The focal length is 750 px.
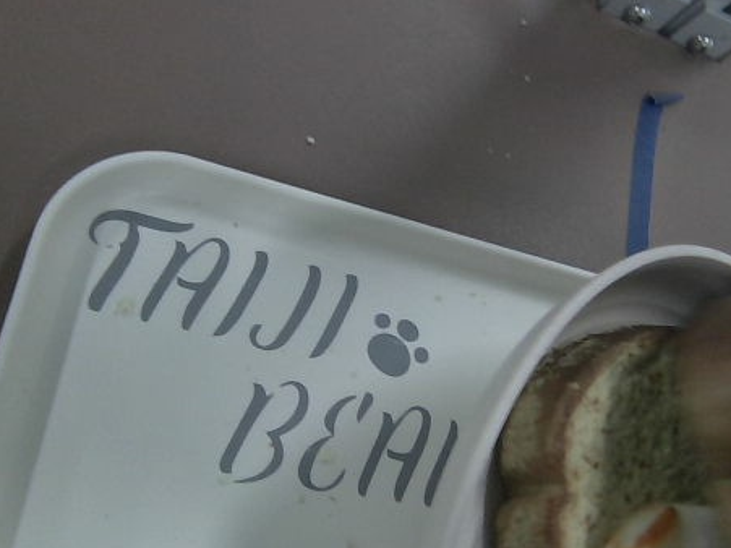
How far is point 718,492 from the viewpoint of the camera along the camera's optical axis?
0.18m

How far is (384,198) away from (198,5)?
8.7 cm

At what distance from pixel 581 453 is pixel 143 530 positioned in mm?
113

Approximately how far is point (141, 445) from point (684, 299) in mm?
162

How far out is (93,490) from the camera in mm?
193

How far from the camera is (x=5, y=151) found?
0.21 meters

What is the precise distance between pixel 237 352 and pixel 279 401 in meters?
0.02

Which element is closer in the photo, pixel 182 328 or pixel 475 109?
pixel 182 328

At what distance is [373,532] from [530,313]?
0.300ft

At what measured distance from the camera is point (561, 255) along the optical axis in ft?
0.89

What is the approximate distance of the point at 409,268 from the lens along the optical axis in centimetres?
24.5

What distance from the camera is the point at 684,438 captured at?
0.19 m

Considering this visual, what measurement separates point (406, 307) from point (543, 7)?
0.14 meters

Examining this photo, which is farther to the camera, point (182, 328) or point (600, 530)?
point (182, 328)

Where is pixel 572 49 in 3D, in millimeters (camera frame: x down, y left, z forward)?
(-89, -82, 303)

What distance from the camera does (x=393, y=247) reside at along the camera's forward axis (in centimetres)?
24.4

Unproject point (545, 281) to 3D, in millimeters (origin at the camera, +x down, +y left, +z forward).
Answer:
(3, -62, 260)

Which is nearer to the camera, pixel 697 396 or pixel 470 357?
pixel 697 396

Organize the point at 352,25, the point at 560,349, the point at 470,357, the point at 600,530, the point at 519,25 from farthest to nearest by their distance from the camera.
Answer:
the point at 519,25
the point at 352,25
the point at 470,357
the point at 560,349
the point at 600,530

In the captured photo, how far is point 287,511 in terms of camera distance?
20.9 cm

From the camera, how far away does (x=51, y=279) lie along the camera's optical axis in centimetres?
20.1

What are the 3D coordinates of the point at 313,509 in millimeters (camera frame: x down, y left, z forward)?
(67, 15, 212)

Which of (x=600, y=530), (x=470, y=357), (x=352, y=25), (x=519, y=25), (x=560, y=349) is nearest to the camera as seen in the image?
(x=600, y=530)
